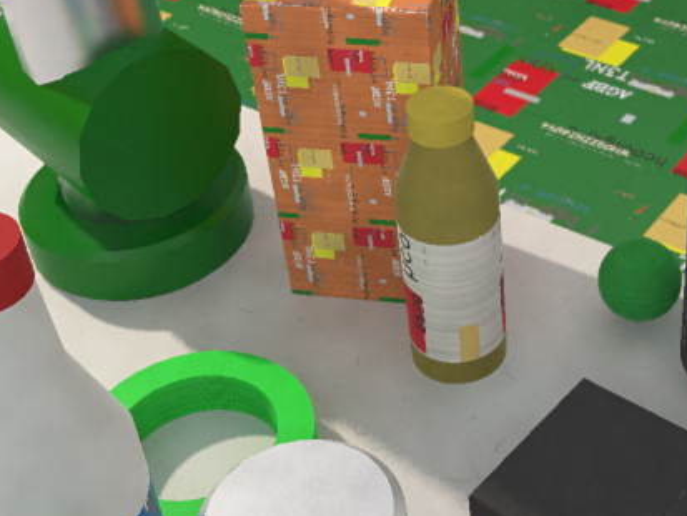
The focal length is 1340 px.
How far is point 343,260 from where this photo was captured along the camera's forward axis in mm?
704

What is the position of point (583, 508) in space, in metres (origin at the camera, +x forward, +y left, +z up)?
(0.568, -0.102, -0.107)

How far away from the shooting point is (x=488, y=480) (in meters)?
0.586

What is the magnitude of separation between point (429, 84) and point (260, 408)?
0.578 ft

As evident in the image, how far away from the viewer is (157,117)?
2.253 ft

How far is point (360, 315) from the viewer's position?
0.712 meters

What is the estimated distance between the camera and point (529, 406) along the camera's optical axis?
2.124ft

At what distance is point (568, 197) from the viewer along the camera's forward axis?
1.727 meters

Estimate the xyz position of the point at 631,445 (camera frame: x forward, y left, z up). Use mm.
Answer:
(590, -128, -84)

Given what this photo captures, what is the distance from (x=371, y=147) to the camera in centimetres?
65.0

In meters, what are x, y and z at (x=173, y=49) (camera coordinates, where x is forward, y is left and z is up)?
(0.673, 0.083, 0.103)

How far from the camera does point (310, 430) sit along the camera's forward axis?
2.038ft

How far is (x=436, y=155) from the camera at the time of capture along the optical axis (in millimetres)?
588
